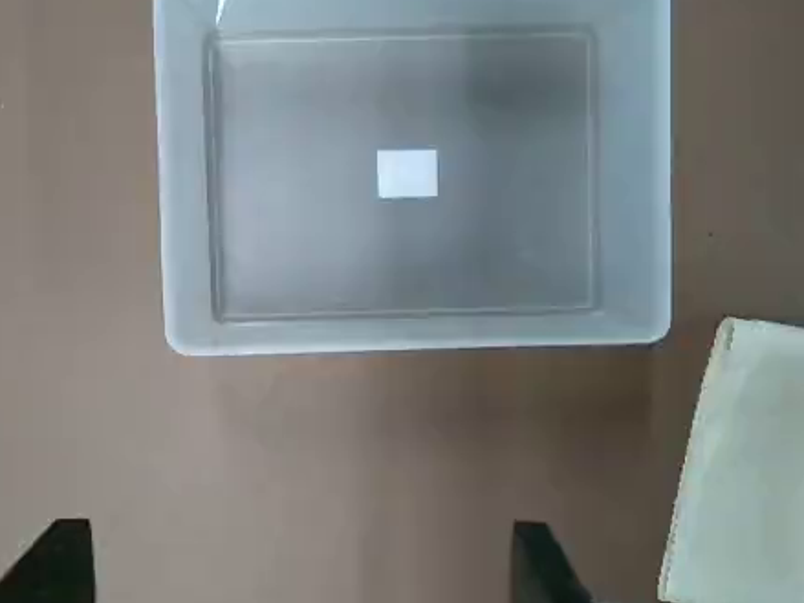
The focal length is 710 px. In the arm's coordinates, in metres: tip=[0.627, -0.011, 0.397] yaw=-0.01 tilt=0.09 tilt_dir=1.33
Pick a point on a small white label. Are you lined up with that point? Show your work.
Small white label: pixel (409, 176)
Going straight down, the gripper lands at: (331, 347)
Gap right in the picture ≈ 0.061 m
Gap up in the picture ≈ 0.132 m
Picture right, in the arm's axes = (cos(yaw), sin(yaw)) = (cos(-0.01), sin(-0.01)) = (1.000, -0.010)
Picture up, in the arm's axes = (-sin(yaw), cos(yaw)) = (0.010, 1.000)
Move = gap right · picture right + gap up · picture up = 0.061 · (1.000, -0.010) + 0.132 · (0.010, 1.000) = (0.062, 0.131) m
Goal = tip + move = (0.627, -0.011) + (0.062, 0.131) = (0.689, 0.120) m
Distance to move = √(0.062² + 0.131²) = 0.145 m
Lined up (within 0.02 m)? 0.145 ≥ 0.02, so no
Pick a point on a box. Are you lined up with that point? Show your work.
Box: pixel (180, 164)
Going straight down, the gripper lands at: (331, 347)
Gap right in the picture ≈ -0.098 m
Gap up in the picture ≈ 0.130 m
Picture right, in the arm's axes = (cos(yaw), sin(yaw)) = (cos(-0.01), sin(-0.01)) = (1.000, -0.010)
Picture up, in the arm's axes = (-sin(yaw), cos(yaw)) = (0.010, 1.000)
Move = gap right · picture right + gap up · picture up = -0.098 · (1.000, -0.010) + 0.130 · (0.010, 1.000) = (-0.097, 0.131) m
Goal = tip + move = (0.627, -0.011) + (-0.097, 0.131) = (0.530, 0.120) m
Distance to move = √((-0.097)² + 0.131²) = 0.163 m
Lined up (within 0.02 m)? 0.163 ≥ 0.02, so no
